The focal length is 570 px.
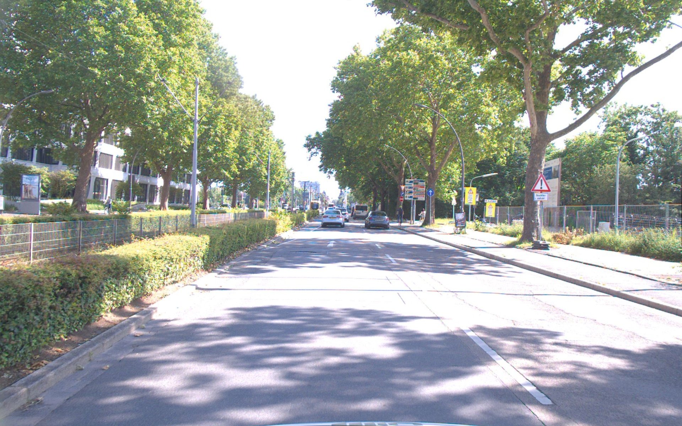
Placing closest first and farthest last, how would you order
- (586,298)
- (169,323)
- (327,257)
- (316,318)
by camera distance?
(169,323) < (316,318) < (586,298) < (327,257)

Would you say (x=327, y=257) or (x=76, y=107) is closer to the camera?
(x=327, y=257)

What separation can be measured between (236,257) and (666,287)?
34.5 ft

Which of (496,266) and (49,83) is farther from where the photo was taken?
(49,83)

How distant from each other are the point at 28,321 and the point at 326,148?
69.3 metres

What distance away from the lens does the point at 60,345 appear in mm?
5742

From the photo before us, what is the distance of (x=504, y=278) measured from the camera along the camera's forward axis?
44.4 ft

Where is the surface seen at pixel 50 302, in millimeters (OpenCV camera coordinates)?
(-2805, 840, 5433)

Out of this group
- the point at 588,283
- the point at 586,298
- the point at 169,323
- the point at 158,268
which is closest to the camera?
the point at 169,323

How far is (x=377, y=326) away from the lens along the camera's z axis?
7349mm

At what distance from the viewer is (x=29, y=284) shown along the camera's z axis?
5127mm

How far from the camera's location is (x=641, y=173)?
4817 cm

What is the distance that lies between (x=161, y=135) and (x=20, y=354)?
164ft

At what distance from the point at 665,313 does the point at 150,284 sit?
8.36 m

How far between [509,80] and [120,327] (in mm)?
20905

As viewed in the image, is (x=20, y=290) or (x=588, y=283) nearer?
(x=20, y=290)

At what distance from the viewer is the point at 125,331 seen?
6702 mm

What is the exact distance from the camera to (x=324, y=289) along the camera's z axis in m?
10.4

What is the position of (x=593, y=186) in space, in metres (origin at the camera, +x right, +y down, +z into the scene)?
(21.63, -1.91, 50.38)

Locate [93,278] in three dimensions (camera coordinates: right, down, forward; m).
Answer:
(-2.85, 0.74, 6.46)

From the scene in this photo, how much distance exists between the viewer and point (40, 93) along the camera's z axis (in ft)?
147

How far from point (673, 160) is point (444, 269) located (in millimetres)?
42092

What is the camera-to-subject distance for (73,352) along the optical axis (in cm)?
559
